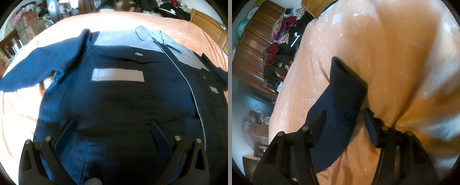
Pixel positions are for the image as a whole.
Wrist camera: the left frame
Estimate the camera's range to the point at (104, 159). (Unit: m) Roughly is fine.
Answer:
Around 0.07m.
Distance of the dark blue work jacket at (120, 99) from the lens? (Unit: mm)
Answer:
Somewhere near 119mm.
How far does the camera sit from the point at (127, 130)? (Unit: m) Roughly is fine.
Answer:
Maybe 0.10m.
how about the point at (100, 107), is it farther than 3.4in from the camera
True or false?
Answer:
True
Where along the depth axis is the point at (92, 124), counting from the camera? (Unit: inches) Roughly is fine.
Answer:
4in from the camera.
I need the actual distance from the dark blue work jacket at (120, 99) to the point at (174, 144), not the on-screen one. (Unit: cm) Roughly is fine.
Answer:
approx 9cm
